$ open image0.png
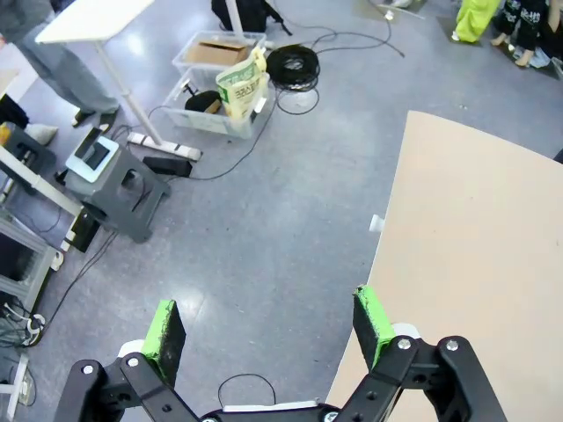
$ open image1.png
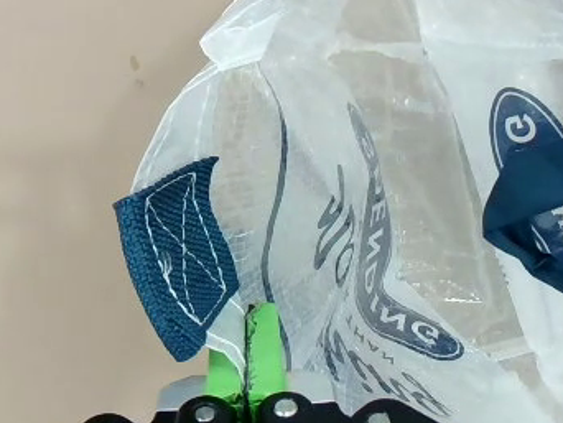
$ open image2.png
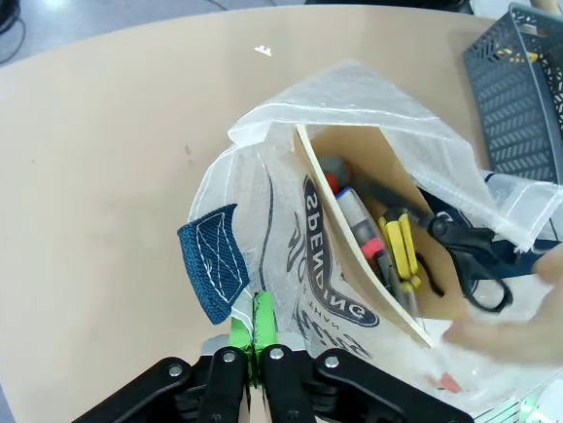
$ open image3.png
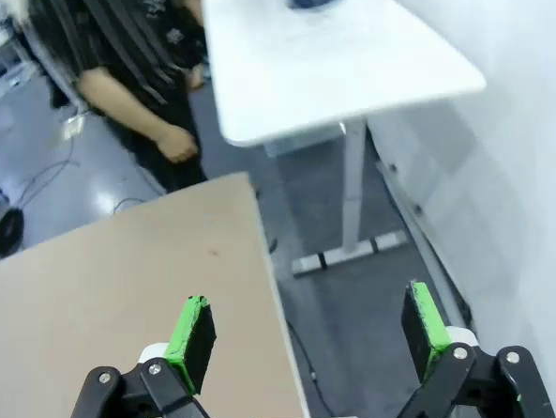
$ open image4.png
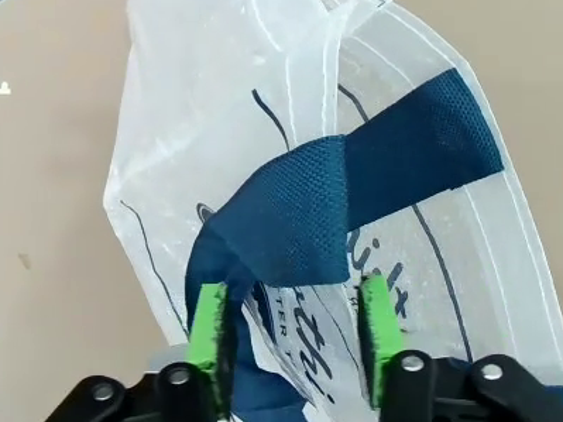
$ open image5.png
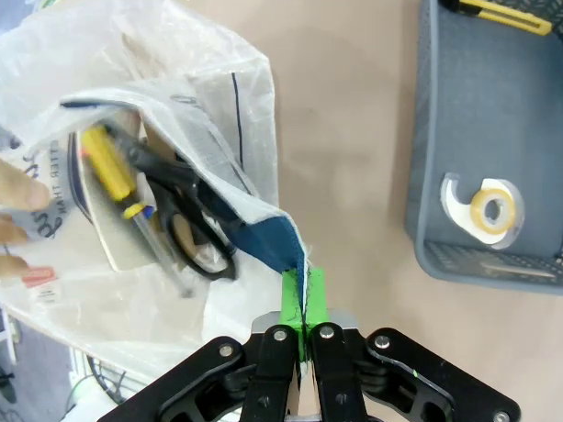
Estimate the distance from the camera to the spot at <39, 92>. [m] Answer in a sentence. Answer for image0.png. The depth is 2.56 meters.
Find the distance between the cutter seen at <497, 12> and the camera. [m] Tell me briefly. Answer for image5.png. 0.30 meters, roughly.
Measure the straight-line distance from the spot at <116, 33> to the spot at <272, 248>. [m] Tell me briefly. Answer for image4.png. Looks like 0.29 meters.
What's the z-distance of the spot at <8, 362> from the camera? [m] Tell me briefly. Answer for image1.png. 0.36 meters or so.
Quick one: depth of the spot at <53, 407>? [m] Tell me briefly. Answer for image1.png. Estimated at 0.36 meters.
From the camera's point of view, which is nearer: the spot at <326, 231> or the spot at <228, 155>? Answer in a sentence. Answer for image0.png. It looks like the spot at <326, 231> is nearer.
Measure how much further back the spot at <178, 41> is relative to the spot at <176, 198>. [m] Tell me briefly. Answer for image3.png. by 1.54 meters
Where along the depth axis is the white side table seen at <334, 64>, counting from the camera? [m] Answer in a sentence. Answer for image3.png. It's 0.74 meters away.
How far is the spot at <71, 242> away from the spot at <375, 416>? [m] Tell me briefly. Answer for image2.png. Estimated: 0.37 meters.
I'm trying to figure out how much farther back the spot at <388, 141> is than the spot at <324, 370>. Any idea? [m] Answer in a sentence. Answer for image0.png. The spot at <388, 141> sits 0.37 meters further back.
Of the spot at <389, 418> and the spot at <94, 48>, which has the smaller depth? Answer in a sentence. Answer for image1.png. The closer one is the spot at <389, 418>.
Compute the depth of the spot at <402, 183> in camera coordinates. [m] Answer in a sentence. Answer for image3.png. The depth is 1.51 meters.
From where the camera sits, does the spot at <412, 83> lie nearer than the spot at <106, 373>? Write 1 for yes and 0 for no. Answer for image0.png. 0
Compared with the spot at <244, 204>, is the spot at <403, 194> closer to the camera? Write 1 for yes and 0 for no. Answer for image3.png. 0
